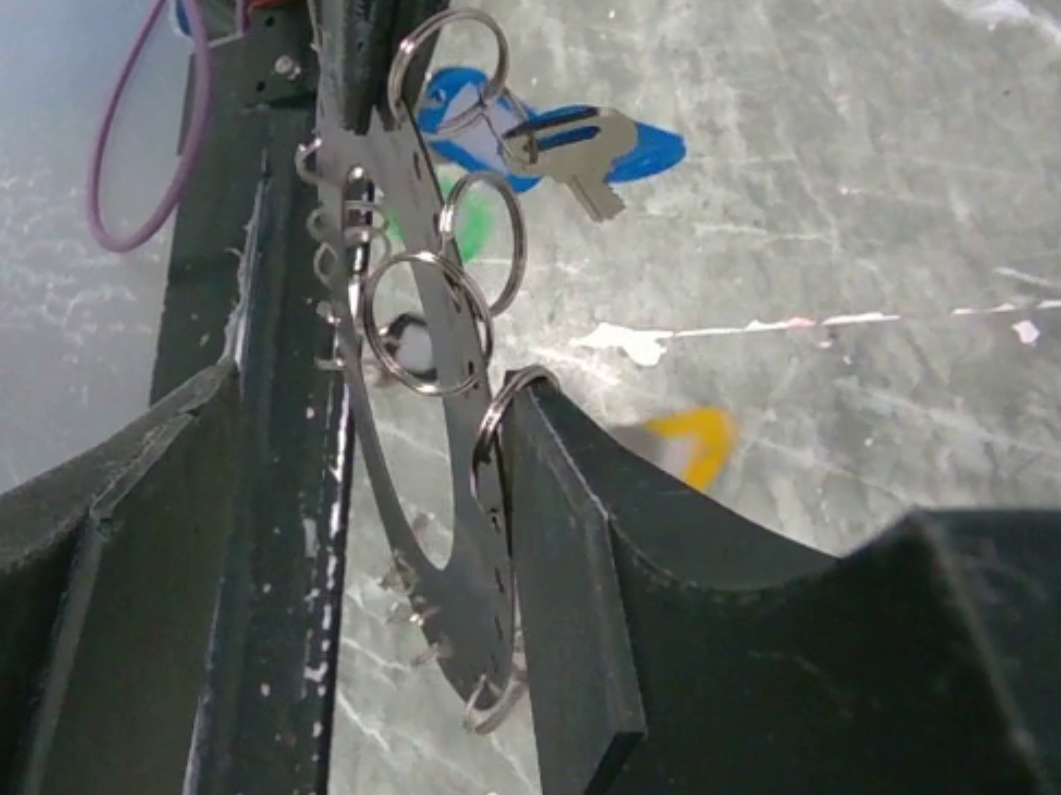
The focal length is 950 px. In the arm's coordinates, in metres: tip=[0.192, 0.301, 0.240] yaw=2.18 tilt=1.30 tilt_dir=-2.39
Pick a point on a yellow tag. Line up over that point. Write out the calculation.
Yellow tag: at (706, 430)
Going straight down, the gripper lands at: (695, 547)
Offset right in the picture ≈ 0.009 m
Offset up in the picture ≈ 0.041 m
Picture right, in the arm's axes = (cos(yaw), sin(yaw)) = (cos(2.18), sin(2.18)) = (-0.572, 0.820)
Picture up, in the arm's axes = (-sin(yaw), cos(yaw)) = (-0.820, -0.572)
Move = offset right · picture right + offset up · picture up = 0.009 · (-0.572, 0.820) + 0.041 · (-0.820, -0.572) = (-0.039, -0.016) m
Target = tip + move = (0.192, 0.301) + (-0.039, -0.016) = (0.153, 0.285) m
Length of the move = √((-0.039)² + (-0.016)²) = 0.042 m
Lined up before moving (within 0.02 m)? 0.042 ≥ 0.02, so no
